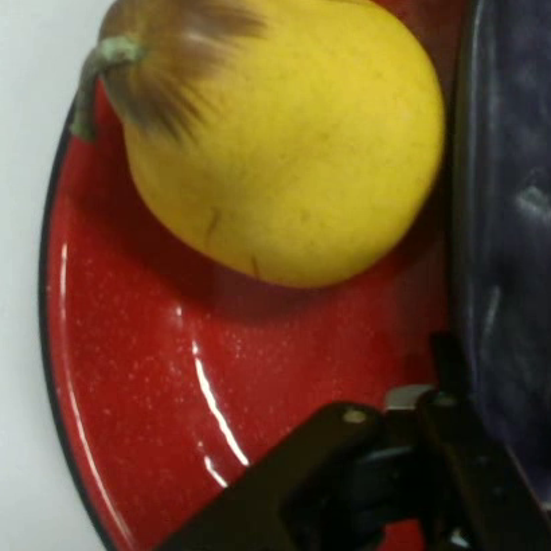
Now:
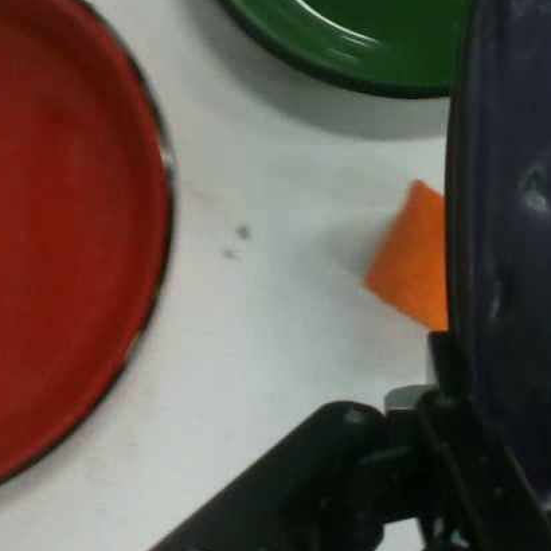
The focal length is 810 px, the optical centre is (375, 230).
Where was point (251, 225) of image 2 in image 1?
out of view
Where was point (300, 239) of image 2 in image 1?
out of view
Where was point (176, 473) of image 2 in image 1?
out of view
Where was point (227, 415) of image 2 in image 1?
out of view
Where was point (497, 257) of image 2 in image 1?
moved
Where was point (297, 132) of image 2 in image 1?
out of view
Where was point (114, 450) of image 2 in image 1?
out of view
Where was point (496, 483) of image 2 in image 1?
on the gripper
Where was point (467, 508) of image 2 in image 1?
on the gripper
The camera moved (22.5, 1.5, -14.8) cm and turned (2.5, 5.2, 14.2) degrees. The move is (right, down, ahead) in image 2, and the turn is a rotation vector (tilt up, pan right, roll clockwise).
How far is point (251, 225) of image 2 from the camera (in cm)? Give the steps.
In image 1: out of view, so can't triangulate
Estimated depth ≈ 36.1 cm
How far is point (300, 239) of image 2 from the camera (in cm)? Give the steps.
In image 1: out of view, so can't triangulate
Estimated depth ≈ 35.9 cm
